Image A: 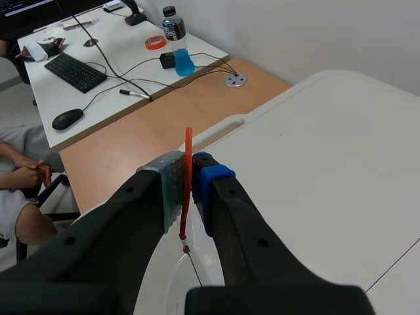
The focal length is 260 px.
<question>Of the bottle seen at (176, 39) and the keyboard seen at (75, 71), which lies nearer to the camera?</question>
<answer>The bottle</answer>
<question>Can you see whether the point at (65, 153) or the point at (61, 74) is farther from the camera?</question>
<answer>The point at (61, 74)</answer>
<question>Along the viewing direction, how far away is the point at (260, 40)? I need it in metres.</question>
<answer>0.804 metres</answer>
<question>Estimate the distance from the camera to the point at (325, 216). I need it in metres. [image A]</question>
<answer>0.293 metres</answer>
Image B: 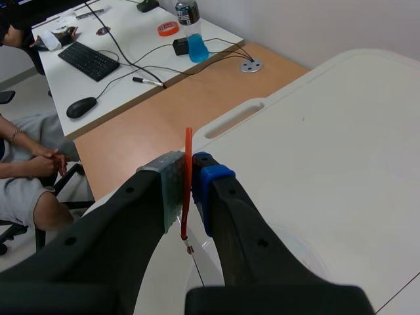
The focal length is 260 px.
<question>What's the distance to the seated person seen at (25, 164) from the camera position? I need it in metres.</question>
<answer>0.962 metres</answer>
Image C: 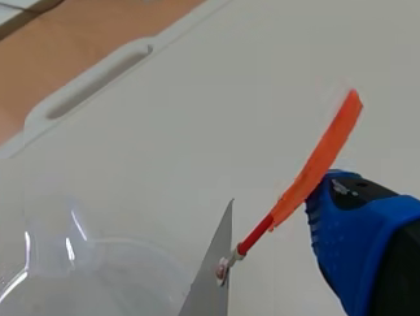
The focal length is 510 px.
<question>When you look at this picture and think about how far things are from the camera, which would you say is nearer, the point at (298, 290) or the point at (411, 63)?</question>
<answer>The point at (298, 290)</answer>
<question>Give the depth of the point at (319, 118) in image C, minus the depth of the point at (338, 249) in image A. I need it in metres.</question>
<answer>0.079 metres</answer>
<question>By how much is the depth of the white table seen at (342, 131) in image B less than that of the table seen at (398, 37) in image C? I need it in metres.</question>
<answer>0.053 metres</answer>
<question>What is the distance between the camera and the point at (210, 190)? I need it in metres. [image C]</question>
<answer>0.325 metres</answer>
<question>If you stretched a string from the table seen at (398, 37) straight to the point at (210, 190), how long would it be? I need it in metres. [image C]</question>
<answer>0.188 metres</answer>
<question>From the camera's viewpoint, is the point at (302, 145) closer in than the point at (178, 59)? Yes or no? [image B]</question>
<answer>Yes</answer>
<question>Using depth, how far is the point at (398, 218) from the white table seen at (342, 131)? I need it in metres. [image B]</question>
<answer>0.123 metres</answer>
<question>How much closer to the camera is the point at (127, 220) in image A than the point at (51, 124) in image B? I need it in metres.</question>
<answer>1.067 metres</answer>
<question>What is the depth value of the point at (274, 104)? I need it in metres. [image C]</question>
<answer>0.362 metres</answer>
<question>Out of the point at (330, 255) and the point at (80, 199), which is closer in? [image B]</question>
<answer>The point at (330, 255)</answer>
